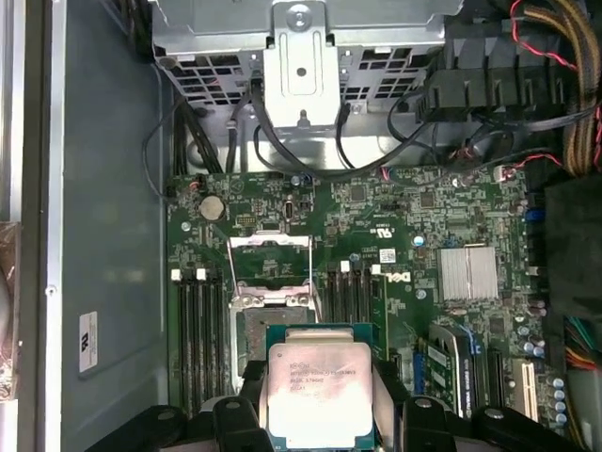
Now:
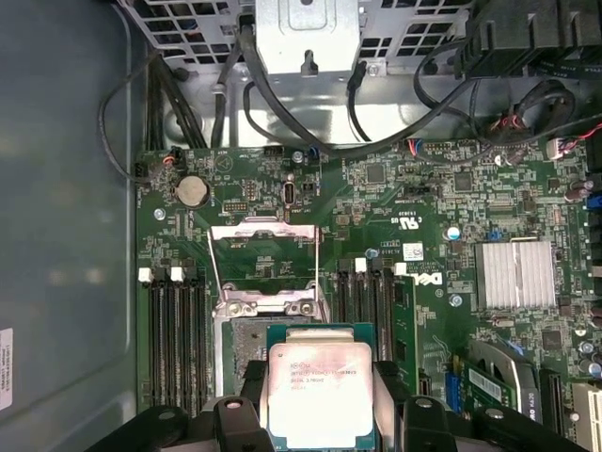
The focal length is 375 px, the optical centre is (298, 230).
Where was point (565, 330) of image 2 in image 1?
[507, 317]
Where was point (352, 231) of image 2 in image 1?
[339, 239]
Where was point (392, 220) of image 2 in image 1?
[371, 231]
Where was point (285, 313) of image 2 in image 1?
[286, 304]
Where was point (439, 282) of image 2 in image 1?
[408, 279]
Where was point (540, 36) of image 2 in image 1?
[473, 98]
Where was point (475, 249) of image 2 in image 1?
[436, 253]
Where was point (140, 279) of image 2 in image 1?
[172, 278]
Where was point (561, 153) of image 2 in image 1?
[504, 177]
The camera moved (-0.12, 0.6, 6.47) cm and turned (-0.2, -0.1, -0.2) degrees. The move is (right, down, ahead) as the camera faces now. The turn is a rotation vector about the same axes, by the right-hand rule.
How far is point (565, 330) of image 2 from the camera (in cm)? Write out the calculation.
In image 1: (507, 317)
Lens distortion: small
Without the rotation = (507, 317) rotated by (0.2, 0.1, 0.2) degrees = (507, 316)
Parallax in x = 507 - 565 = -58 px
Pixels from centre = 507 - 298 = 209 px
Depth = (focal length * move right - pixels from centre * move ahead) / parallax = (375 * (-0.12) - 209 * 6.47) / (-58) = (-45 - 1352.23) / (-58) = -1397.23 / (-58) = 24.1 cm
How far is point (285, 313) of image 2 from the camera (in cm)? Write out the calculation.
In image 1: (286, 304)
Lens distortion: small
Without the rotation = (286, 304) rotated by (0.2, 0.1, 0.2) degrees = (286, 303)
Parallax in y = 303 - 313 = -10 px
Pixels from centre = 303 - 230 = 73 px
Depth = (focal length * move down - pixels from centre * move ahead) / parallax = (375 * 0.6 - 73 * 6.47) / (-10) = (225 - 472.31) / (-10) = -247.31 / (-10) = 24.7 cm
